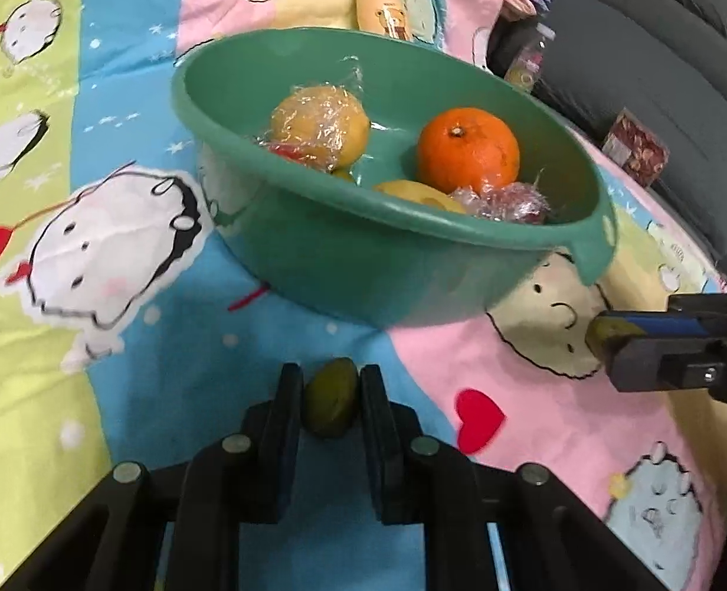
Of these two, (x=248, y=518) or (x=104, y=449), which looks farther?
(x=104, y=449)

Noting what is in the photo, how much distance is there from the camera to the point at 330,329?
146 mm

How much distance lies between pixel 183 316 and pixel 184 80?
0.094 m

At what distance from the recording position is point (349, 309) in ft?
0.426

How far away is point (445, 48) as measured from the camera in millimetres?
546

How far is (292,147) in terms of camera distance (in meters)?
0.165

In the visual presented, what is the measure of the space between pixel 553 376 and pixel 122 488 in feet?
0.565

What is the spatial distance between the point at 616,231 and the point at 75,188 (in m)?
0.278

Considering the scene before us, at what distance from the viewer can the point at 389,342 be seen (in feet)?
0.491

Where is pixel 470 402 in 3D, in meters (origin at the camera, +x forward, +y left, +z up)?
(0.140, -0.044, -0.044)

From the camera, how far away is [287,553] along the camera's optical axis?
0.091 m

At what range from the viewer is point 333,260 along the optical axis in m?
0.106

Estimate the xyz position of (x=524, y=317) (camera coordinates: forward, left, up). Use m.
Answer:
(0.173, -0.083, -0.012)

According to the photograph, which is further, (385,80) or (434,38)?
(434,38)

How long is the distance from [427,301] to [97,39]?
0.428 metres

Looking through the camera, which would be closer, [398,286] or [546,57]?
[398,286]

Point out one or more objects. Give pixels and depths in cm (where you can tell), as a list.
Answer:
- orange [468, 152]: 18.3 cm
- green basin [393, 259]: 9.9 cm
- beige bottle [382, 5]: 35.7 cm
- grey sofa [658, 29]
- plastic-wrapped yellow fruit [323, 126]: 16.7 cm
- cartoon-print bedspread [38, 229]: 13.4 cm

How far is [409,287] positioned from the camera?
0.111 meters
